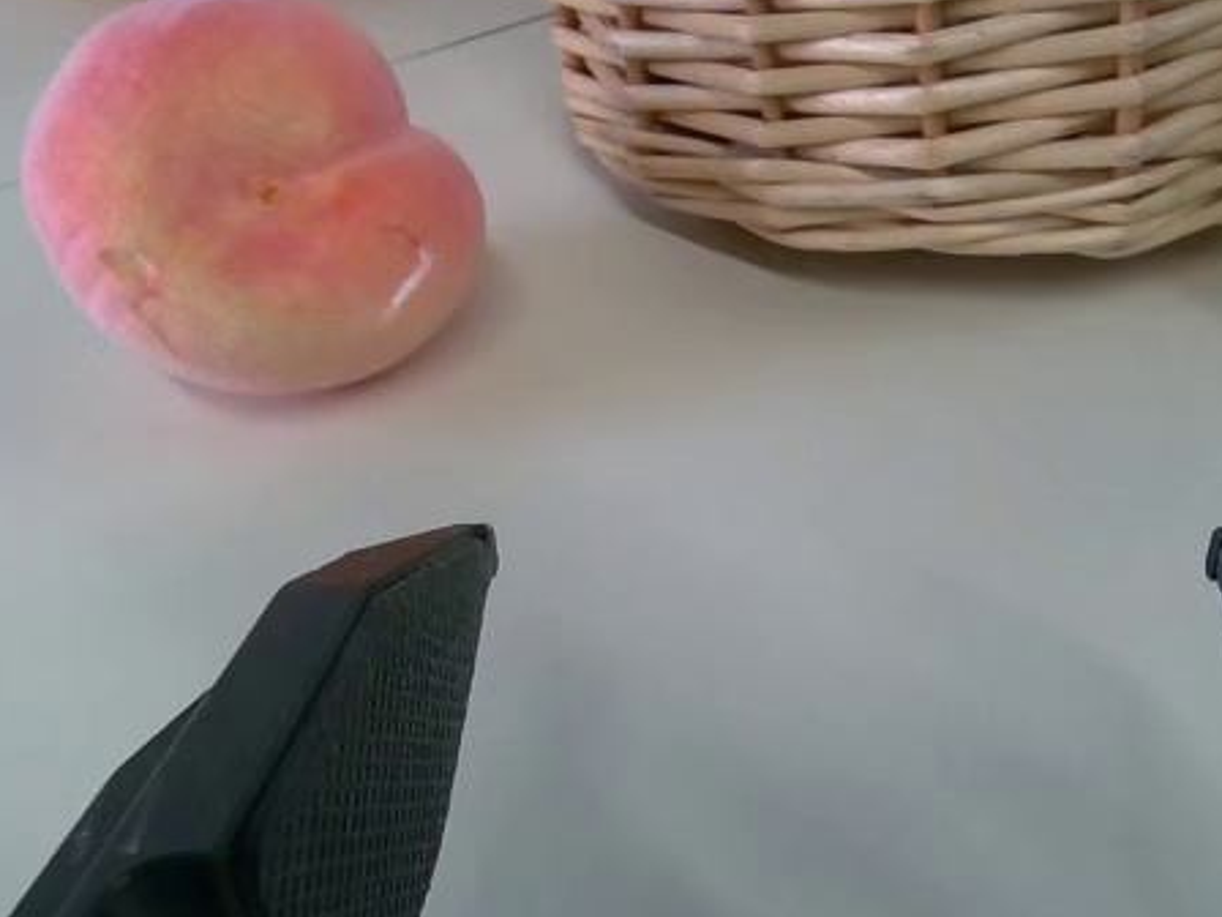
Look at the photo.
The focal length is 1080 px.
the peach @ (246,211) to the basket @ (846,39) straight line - 109 mm
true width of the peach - 68 mm
